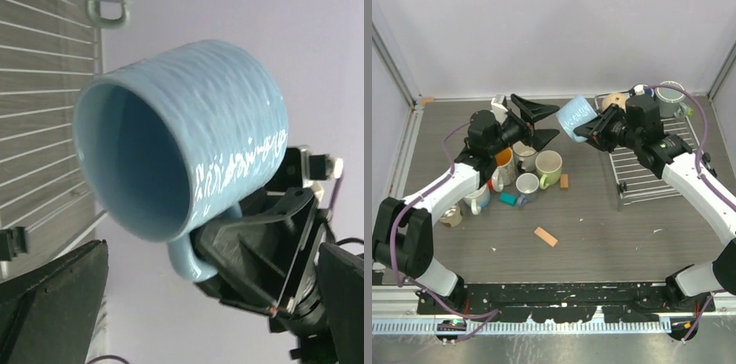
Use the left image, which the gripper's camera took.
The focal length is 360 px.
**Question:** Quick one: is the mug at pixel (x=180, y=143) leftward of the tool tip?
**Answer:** yes

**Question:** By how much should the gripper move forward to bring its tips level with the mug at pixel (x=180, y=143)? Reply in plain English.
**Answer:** It's 4.1 cm.

